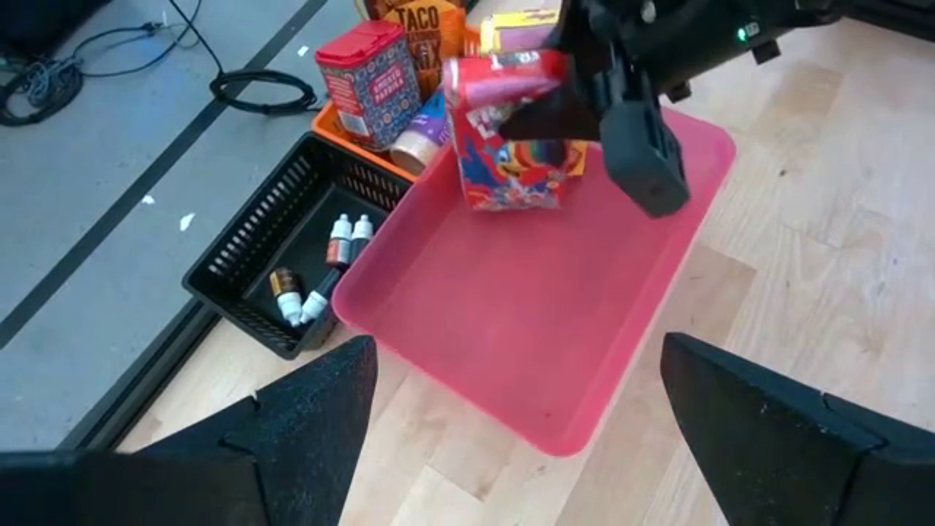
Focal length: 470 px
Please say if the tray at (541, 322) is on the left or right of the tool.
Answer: right
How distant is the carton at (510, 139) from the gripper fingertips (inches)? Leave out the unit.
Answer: 8.0
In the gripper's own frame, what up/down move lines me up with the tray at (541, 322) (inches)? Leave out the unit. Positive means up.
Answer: -4.2
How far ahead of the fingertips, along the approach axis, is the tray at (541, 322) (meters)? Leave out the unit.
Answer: 0.228
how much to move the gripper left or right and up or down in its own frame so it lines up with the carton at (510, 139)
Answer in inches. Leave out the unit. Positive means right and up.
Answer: (0.5, 1.2)
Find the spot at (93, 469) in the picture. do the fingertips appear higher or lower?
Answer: higher
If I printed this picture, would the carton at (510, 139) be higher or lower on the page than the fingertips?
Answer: higher
